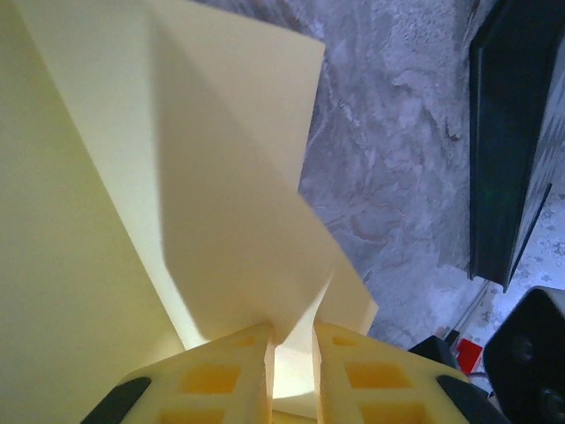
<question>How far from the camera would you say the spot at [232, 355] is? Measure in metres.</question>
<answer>roughly 0.072 metres</answer>
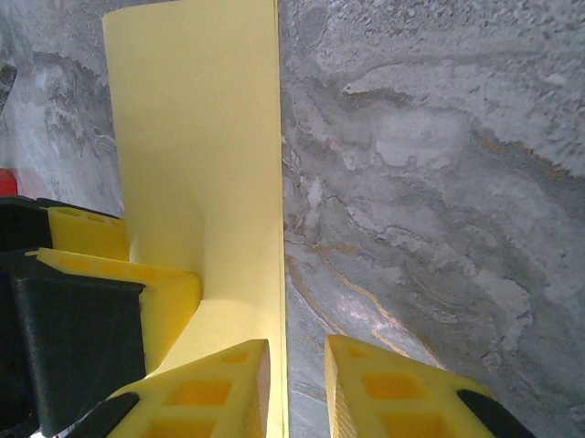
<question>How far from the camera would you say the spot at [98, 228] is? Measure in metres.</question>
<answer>roughly 0.178 metres</answer>
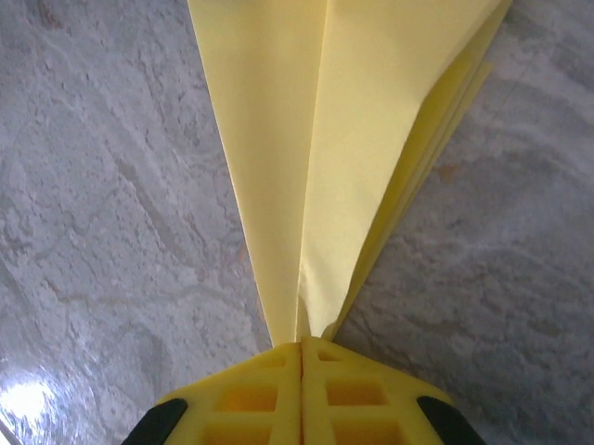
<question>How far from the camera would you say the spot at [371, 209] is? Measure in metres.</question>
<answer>roughly 0.085 metres</answer>
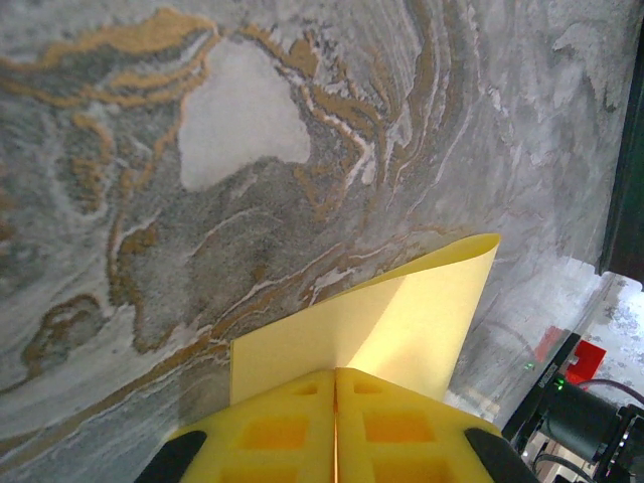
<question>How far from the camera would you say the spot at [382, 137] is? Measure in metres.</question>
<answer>roughly 0.075 metres</answer>
